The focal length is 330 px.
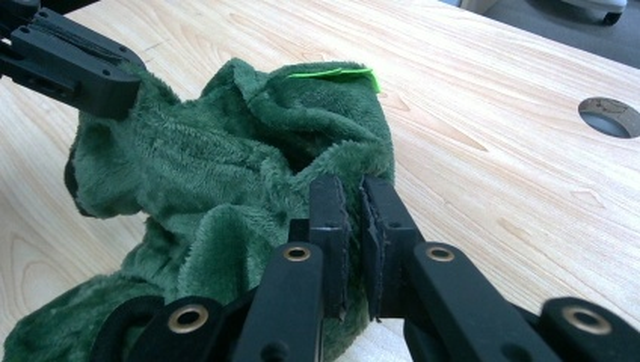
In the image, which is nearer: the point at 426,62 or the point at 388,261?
the point at 388,261

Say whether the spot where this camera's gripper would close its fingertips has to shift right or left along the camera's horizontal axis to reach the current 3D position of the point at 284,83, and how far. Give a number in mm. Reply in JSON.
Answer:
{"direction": "left", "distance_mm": 25}

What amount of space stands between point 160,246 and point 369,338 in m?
0.12

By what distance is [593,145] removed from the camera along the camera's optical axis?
0.837 ft

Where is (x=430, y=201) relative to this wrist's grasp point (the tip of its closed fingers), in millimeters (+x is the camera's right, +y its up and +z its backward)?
(70, -8, -119)

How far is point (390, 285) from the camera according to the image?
78mm

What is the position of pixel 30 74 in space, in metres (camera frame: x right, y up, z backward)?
(-0.108, 0.040, -0.122)

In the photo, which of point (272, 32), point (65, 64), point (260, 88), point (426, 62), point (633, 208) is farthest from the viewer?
point (272, 32)

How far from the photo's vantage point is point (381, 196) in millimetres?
88

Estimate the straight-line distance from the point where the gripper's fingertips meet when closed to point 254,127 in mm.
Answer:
65

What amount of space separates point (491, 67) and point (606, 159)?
127mm

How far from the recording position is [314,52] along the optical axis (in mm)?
341

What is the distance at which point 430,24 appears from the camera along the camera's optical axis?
0.36m

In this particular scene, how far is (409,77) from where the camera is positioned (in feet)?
1.02

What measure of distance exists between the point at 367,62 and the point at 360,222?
10.56 inches

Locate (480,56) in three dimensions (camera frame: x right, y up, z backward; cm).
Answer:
(16.1, 12.4, -32.7)

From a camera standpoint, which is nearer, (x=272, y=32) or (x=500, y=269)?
(x=500, y=269)

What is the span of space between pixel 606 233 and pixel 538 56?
0.644ft

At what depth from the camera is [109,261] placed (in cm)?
21.2

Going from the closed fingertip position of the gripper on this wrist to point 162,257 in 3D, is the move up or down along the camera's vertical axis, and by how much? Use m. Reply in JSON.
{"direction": "down", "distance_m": 0.035}

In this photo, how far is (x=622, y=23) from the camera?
129.0 centimetres

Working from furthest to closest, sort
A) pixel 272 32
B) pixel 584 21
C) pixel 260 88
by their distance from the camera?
pixel 584 21 → pixel 272 32 → pixel 260 88

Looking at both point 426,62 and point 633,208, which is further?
point 426,62

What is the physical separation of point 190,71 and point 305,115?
0.848ft

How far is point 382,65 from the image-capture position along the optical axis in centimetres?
32.3

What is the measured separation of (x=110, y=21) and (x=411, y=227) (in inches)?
18.22

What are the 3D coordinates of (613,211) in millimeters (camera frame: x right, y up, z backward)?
(200, -21, -221)
